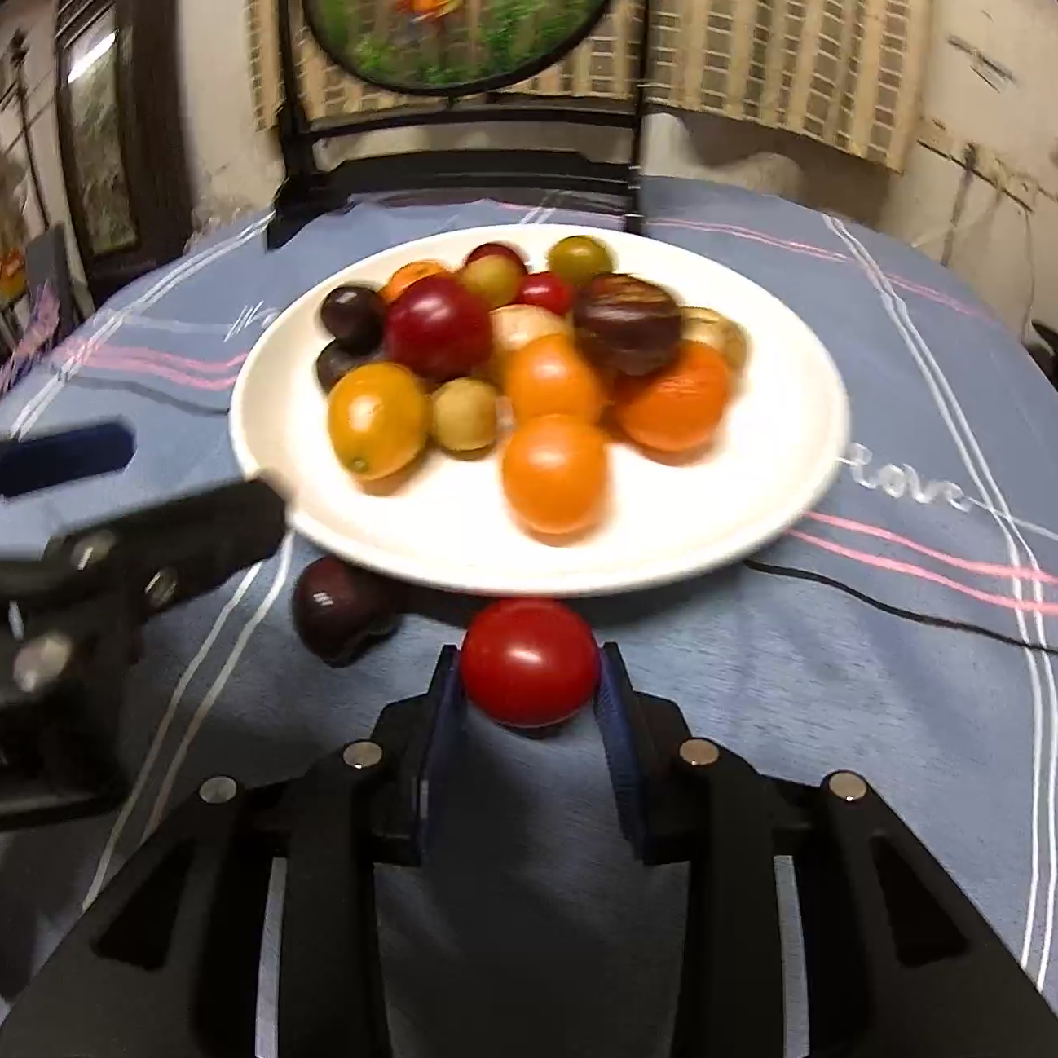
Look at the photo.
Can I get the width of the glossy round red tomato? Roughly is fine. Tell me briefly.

Roughly 3cm.

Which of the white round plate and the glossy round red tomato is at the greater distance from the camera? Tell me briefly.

My answer is the white round plate.

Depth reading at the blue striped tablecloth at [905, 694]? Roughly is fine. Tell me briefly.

12cm or so.

